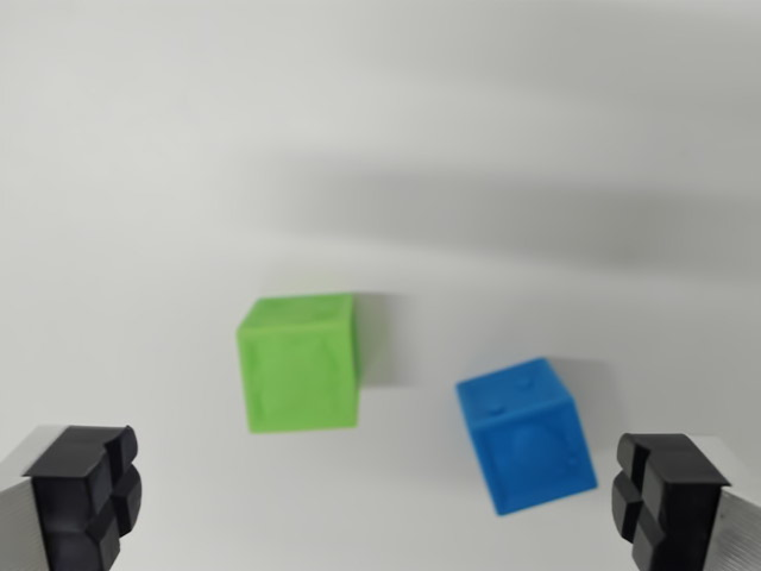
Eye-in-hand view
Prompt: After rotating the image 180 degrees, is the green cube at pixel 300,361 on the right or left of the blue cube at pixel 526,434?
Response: Right.

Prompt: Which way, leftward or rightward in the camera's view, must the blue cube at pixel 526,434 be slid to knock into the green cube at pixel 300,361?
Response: Leftward.

